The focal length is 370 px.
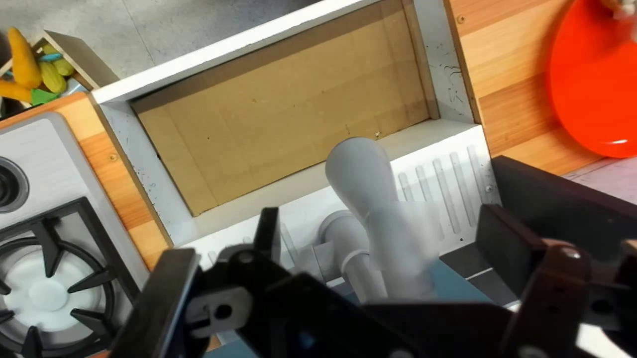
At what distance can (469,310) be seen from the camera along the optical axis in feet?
0.31

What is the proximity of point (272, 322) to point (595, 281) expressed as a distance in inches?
3.85

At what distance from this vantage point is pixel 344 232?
0.33 metres

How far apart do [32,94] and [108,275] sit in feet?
1.77

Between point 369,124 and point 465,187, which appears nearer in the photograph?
point 465,187

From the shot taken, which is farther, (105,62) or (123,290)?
(105,62)

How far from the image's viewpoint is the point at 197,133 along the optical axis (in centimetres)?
41.9

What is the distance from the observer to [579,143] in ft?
1.14

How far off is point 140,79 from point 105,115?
0.154 feet

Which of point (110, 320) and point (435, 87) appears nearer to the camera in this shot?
point (110, 320)

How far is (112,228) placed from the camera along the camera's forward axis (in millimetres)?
336

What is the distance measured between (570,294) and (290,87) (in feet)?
1.22

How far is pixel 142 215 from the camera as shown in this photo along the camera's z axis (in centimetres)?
34.7

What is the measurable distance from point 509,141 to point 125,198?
1.220 feet

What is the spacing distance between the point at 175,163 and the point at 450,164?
0.30 m

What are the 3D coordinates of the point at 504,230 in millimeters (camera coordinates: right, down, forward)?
(69, 19, 138)

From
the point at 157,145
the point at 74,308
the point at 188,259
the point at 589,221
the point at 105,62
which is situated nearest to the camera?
the point at 188,259

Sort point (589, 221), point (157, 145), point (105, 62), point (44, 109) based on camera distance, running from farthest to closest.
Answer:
point (105, 62)
point (157, 145)
point (44, 109)
point (589, 221)

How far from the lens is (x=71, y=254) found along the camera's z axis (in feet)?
1.09

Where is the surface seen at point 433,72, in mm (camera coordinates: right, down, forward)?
(129, -123, 417)

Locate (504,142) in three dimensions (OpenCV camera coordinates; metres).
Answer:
(0.180, -0.037, 0.357)

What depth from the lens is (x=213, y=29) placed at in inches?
32.05

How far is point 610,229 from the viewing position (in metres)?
0.23
